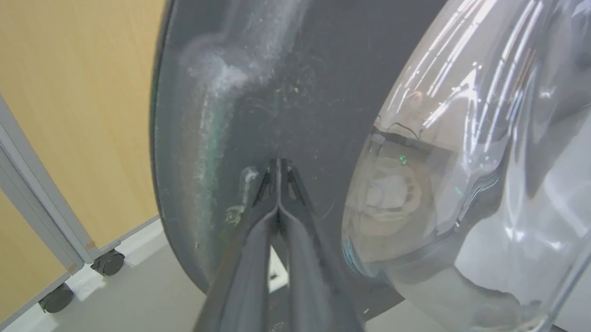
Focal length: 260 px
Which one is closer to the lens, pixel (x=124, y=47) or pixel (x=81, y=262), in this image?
pixel (x=124, y=47)
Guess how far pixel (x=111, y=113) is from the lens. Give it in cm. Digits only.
58.6
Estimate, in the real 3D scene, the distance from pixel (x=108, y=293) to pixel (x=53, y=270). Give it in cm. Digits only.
15.1
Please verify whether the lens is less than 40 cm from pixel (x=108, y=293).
nope
